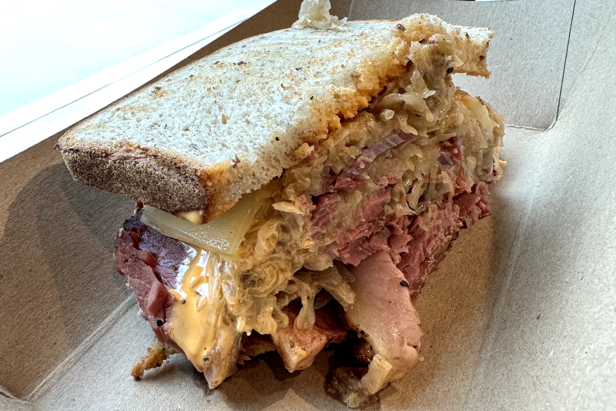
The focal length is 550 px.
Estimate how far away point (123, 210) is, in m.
0.199
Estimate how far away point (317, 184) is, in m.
0.138
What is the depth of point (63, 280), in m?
0.177
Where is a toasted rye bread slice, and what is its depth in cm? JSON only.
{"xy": [247, 109], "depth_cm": 14.6}
